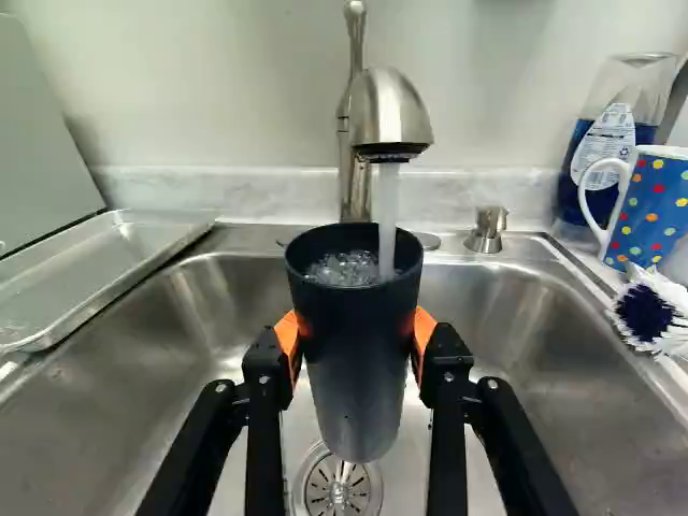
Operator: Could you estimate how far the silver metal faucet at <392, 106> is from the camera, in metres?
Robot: 0.144 metres
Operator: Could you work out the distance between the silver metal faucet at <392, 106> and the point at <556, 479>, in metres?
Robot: 0.178 metres
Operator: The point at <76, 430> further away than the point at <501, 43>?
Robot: Nope
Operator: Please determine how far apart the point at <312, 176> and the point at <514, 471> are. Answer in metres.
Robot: 0.447 metres
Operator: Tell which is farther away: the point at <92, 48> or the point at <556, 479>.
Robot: The point at <92, 48>
